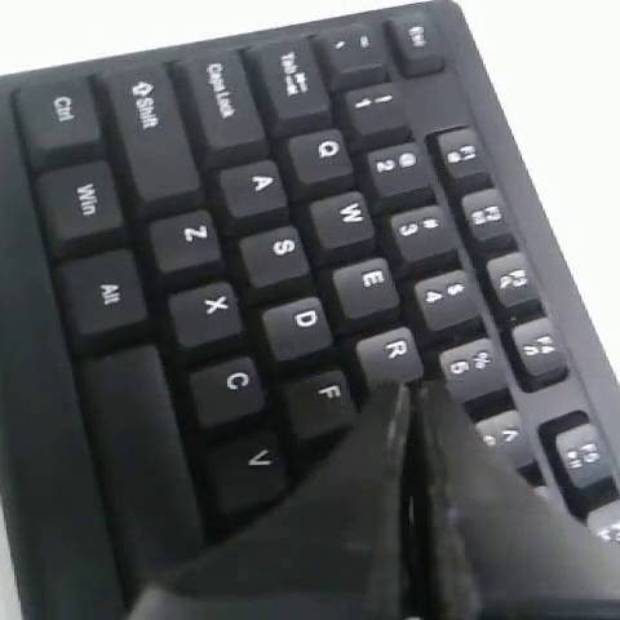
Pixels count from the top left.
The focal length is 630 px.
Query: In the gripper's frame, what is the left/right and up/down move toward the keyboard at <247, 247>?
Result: Left by 3.9 cm; up by 2.8 cm
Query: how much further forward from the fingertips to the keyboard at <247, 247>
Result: 4.7 cm
